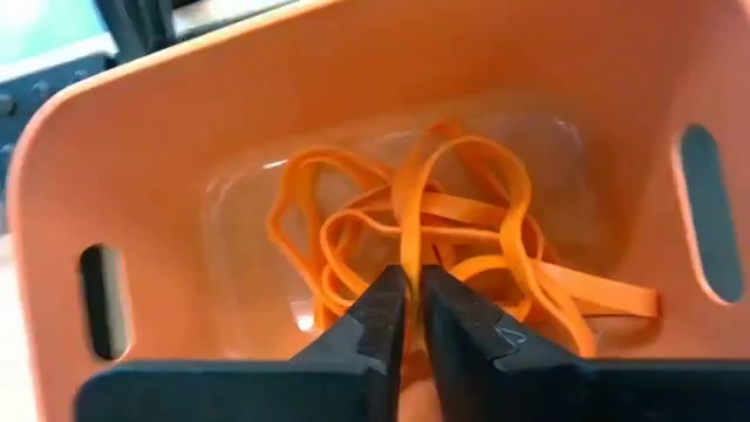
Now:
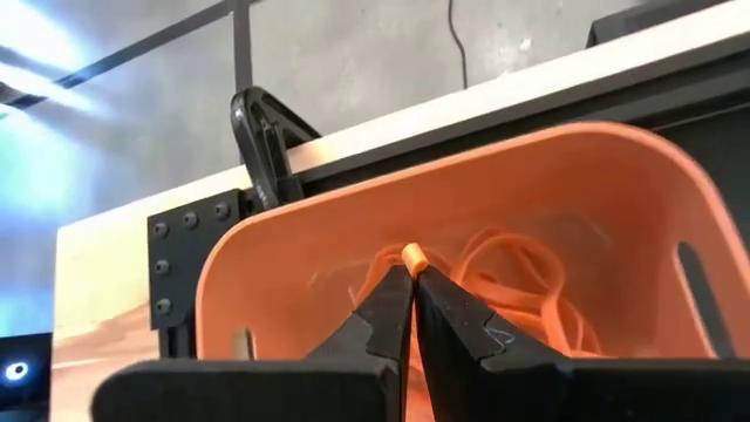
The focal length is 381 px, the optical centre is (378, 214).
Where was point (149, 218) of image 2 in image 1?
out of view
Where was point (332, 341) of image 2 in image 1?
on the gripper
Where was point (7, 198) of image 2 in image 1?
out of view
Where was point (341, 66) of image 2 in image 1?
out of view
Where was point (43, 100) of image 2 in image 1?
out of view
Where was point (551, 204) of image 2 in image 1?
[510, 85]
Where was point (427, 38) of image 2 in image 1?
out of view
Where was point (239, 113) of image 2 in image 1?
out of view
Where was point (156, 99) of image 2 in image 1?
out of view
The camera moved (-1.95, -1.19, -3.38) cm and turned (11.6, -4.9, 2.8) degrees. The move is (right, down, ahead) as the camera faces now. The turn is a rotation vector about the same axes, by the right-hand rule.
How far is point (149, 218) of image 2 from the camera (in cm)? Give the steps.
In image 1: out of view, so can't triangulate
Estimated depth ≈ 20.0 cm
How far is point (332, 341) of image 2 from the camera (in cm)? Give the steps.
In image 1: it moves with the camera, so can't triangulate
Estimated depth ≈ 6.3 cm
